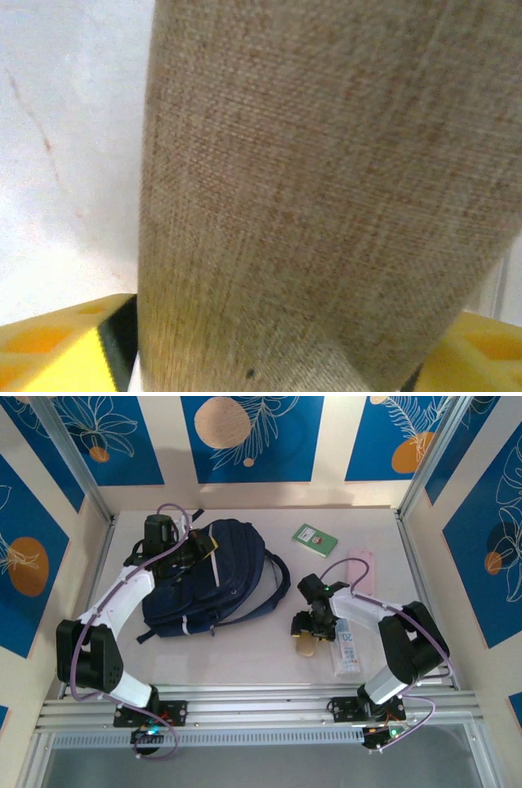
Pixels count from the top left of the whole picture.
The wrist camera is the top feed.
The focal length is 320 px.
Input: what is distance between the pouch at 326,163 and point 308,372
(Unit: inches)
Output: About 1.7 in, straight-line.
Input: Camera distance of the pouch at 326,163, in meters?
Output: 0.051 m or so.
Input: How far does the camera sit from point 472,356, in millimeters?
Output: It's roughly 60 mm from the lens.
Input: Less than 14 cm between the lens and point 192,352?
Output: yes
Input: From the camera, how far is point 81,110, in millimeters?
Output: It's about 83 mm away.
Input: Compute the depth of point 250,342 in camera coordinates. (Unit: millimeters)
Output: Roughly 65 mm from the viewpoint.
